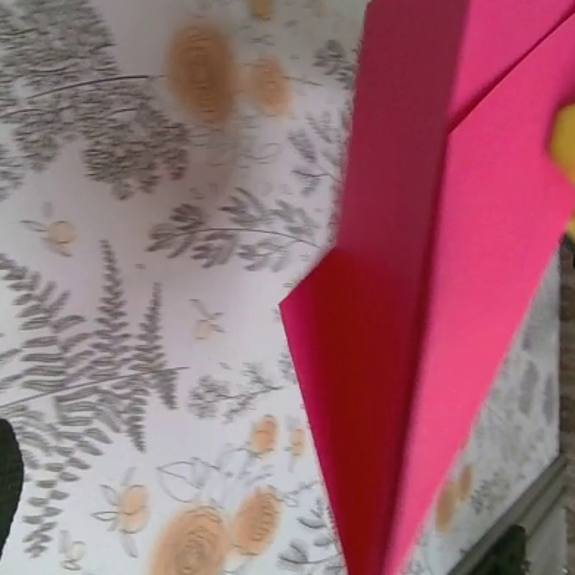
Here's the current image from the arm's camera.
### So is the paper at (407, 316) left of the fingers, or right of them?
right

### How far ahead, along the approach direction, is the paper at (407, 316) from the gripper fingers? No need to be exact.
2 in

